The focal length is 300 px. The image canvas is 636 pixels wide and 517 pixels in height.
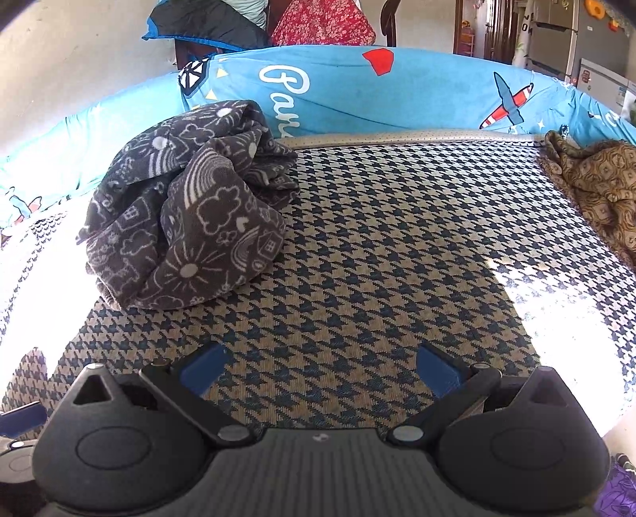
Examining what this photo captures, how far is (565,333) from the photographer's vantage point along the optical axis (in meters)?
0.224

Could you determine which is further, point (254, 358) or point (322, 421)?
point (254, 358)

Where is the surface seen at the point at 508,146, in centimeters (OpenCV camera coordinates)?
(38.9, -26.8, 47.8)

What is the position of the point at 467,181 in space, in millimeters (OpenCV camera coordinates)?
(221, -142, 390)

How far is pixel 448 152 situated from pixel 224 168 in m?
0.396

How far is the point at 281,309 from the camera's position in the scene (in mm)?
278

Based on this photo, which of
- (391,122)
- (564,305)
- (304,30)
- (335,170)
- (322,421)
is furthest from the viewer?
(304,30)

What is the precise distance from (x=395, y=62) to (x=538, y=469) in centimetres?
58.0

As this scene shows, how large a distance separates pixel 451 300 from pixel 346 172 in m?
0.239

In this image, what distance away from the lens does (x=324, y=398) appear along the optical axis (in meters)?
0.218

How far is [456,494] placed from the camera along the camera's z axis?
0.037 metres

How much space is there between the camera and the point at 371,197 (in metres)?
0.371

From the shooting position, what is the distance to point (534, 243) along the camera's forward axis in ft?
1.010

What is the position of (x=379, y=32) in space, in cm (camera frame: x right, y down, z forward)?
(38.6, -158.2, 141.4)

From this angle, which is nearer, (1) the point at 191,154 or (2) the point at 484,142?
(1) the point at 191,154

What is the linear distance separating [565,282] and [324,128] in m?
0.444

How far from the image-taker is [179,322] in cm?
27.4

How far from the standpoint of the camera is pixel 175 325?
27.3cm

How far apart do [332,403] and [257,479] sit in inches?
7.21

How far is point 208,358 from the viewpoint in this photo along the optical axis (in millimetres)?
112

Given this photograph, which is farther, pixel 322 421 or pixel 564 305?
pixel 564 305

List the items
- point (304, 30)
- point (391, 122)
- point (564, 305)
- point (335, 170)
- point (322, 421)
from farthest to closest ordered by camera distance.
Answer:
point (304, 30) → point (391, 122) → point (335, 170) → point (564, 305) → point (322, 421)

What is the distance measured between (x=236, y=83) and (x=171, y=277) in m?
0.368
